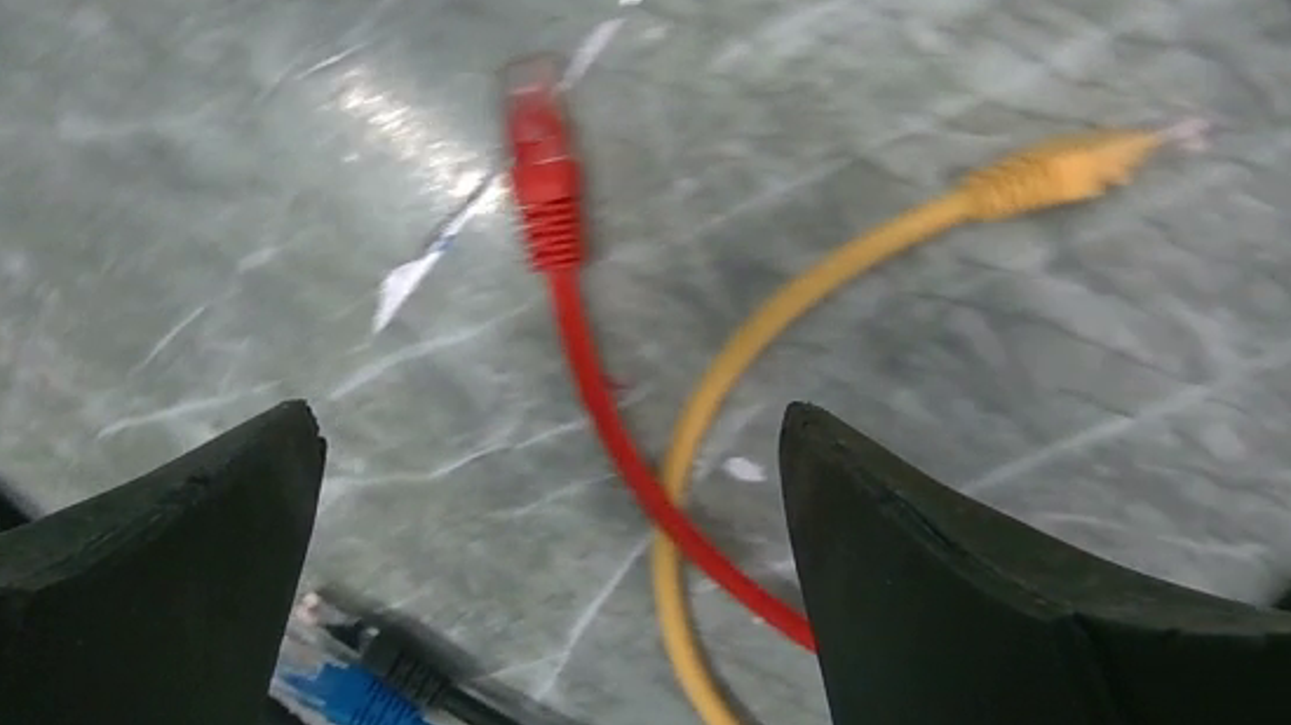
(1) The red plug at (548, 174) length in cm? Answer in a sentence.
Solution: The estimate for the length of the red plug at (548, 174) is 4.5 cm.
(2) The red plug at (548, 174) width in cm? Answer in a sentence.
Solution: From the image, the width of the red plug at (548, 174) is estimated at 1.4 cm.
